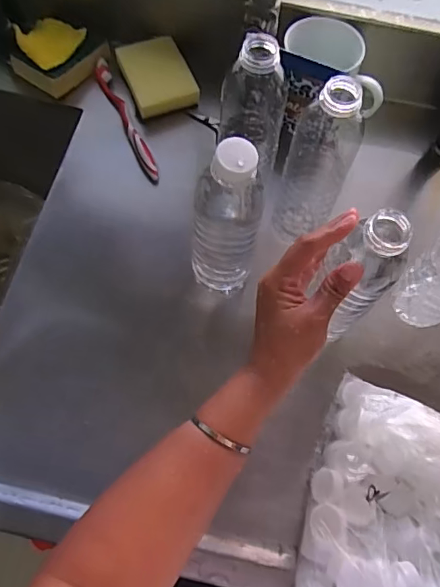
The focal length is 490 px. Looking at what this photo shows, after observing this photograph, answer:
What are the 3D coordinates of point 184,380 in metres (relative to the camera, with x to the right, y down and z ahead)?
(-0.038, 0.091, 0.509)

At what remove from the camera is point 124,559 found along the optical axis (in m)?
0.322

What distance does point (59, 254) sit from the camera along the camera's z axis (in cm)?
54.6

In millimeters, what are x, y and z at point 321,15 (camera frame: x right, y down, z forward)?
(115, -314, 569)

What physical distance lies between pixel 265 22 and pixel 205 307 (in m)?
0.296

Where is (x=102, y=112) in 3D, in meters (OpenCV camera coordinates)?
(-0.147, -0.227, 0.623)

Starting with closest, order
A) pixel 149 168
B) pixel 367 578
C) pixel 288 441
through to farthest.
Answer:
1. pixel 367 578
2. pixel 288 441
3. pixel 149 168

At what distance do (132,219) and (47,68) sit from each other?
22.0 cm

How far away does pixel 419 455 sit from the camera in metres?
0.425

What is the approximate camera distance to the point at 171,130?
628 millimetres

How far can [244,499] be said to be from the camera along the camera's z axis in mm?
467

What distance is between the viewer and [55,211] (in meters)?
0.568

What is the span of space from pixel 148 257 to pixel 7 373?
0.193m

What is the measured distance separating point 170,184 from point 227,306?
0.173 metres

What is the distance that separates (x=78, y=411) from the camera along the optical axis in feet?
1.641

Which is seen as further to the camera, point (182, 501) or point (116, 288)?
point (116, 288)

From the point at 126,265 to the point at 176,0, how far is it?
349 mm

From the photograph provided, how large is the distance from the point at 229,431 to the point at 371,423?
149mm

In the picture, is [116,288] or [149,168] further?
[149,168]

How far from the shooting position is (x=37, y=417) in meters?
0.491

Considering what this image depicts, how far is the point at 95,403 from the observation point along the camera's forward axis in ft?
1.656

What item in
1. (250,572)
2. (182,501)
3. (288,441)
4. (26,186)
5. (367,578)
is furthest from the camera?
(26,186)

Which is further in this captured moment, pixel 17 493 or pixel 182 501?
pixel 17 493
